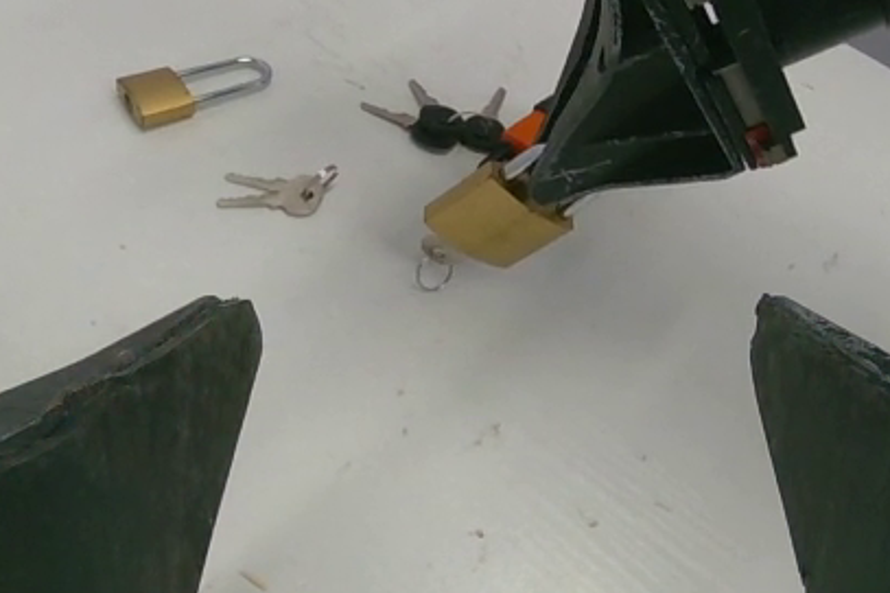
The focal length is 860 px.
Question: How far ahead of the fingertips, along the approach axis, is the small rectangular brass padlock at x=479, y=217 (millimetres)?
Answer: Estimated 135 mm.

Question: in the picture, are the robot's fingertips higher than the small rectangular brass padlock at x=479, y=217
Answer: No.

